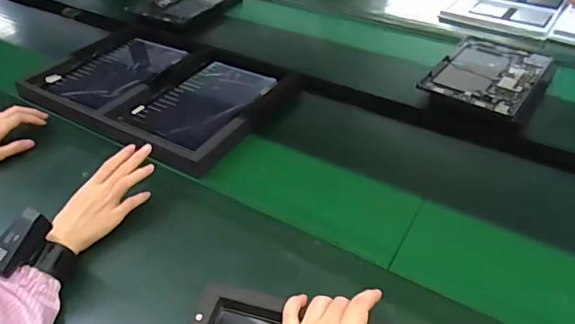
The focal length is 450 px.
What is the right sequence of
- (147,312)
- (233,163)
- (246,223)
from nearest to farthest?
(147,312), (246,223), (233,163)

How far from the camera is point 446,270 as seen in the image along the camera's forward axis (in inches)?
22.14

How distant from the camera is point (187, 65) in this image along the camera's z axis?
85.7 cm

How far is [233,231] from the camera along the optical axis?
558 millimetres

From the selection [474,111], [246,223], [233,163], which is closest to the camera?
[246,223]

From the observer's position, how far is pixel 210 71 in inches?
32.99

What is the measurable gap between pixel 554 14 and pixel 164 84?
91.7 cm

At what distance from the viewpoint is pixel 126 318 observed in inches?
19.33

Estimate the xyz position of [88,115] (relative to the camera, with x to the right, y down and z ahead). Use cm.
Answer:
(-31.7, -7.4, 70.3)

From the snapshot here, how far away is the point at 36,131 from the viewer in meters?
0.685

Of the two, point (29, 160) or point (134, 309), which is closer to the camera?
point (134, 309)

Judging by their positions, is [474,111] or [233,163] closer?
[233,163]

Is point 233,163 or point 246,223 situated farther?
point 233,163

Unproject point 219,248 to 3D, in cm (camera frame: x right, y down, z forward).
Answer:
(-8.3, 10.5, 54.6)

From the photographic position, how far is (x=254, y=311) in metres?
0.472

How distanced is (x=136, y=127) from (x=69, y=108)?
0.380 feet

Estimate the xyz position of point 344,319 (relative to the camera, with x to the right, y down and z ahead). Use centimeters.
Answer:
(5.2, 14.2, 40.9)

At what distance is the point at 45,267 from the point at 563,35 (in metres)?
1.068

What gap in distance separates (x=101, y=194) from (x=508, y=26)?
94.5 cm

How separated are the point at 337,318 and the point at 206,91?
0.491 m

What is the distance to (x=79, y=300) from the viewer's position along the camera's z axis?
0.498 metres

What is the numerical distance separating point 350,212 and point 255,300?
6.98 inches

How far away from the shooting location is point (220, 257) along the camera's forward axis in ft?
1.757
